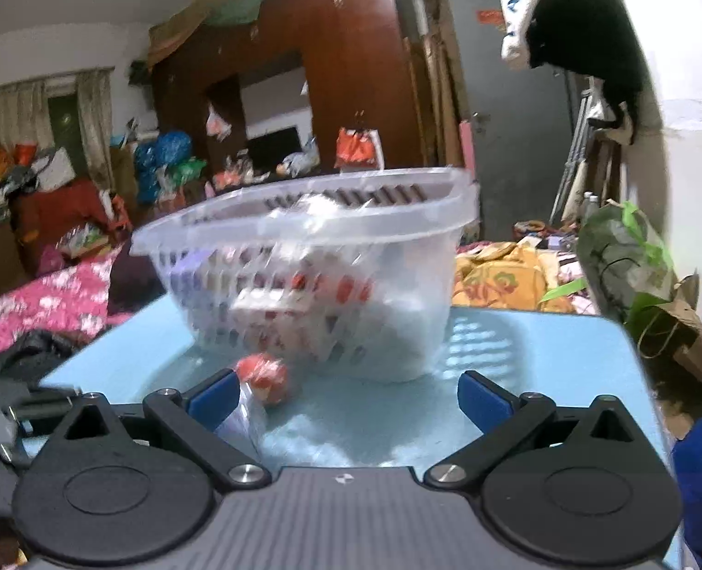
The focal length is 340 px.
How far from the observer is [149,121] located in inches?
122.56

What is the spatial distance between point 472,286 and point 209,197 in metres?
2.854

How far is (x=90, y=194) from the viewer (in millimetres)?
2458

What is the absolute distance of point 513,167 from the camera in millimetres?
2220

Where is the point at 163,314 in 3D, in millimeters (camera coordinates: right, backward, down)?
(-261, -426, 39)

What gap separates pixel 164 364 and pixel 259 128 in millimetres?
3397

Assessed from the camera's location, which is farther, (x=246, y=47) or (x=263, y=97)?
(x=263, y=97)

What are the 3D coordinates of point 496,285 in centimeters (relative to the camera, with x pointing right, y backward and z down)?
(35.8, -79.6, -0.1)

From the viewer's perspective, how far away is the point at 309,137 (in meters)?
2.911

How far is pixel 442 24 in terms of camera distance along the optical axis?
2.046 metres

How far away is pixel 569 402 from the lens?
192 millimetres

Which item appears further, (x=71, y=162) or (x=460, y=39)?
(x=71, y=162)

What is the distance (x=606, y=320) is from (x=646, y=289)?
0.455 m

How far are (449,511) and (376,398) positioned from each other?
0.193 metres

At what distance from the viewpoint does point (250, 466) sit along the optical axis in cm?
5.9

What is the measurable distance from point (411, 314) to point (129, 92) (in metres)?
4.289

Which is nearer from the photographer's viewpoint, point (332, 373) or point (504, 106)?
point (332, 373)

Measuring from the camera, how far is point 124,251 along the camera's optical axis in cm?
114.6

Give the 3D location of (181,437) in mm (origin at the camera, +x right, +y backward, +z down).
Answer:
(-39, -67, 35)

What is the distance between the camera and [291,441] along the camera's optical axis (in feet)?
0.682

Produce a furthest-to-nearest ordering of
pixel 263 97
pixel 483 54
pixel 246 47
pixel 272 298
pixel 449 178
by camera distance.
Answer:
pixel 263 97 → pixel 246 47 → pixel 483 54 → pixel 449 178 → pixel 272 298

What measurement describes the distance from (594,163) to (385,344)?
1.592 m

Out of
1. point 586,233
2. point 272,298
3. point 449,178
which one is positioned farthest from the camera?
point 586,233
